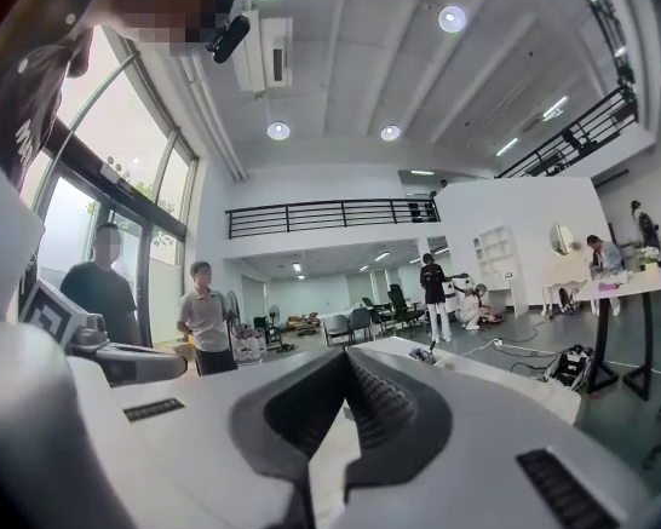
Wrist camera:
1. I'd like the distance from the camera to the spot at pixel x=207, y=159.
3353mm.
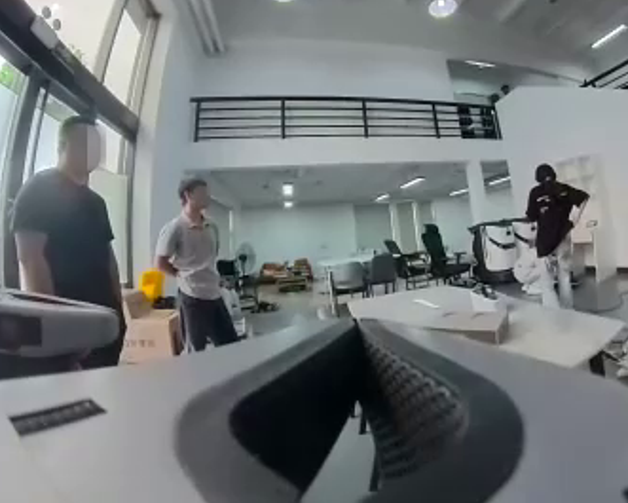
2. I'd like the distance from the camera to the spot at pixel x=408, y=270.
4211mm.
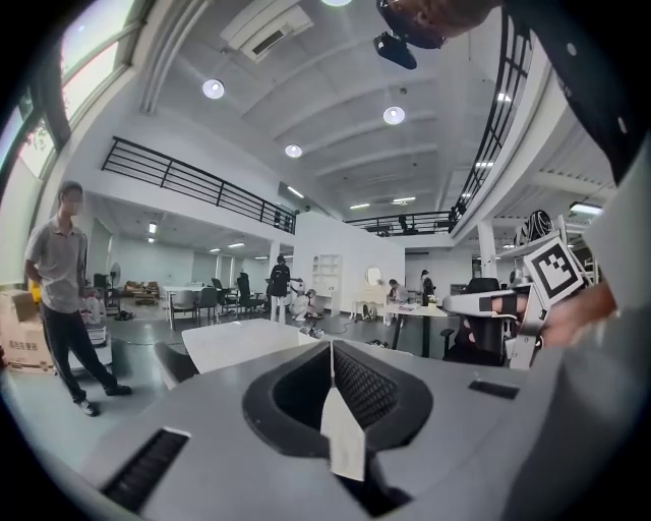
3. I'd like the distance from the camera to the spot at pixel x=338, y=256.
4756mm.
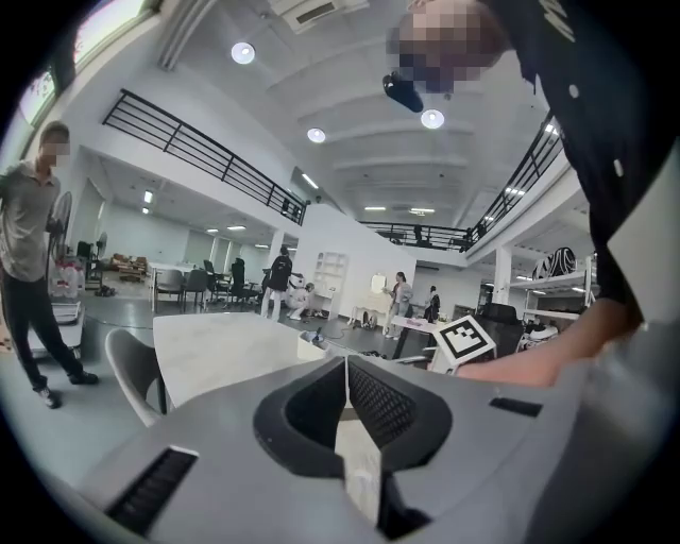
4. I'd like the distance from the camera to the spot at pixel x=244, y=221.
4584mm.
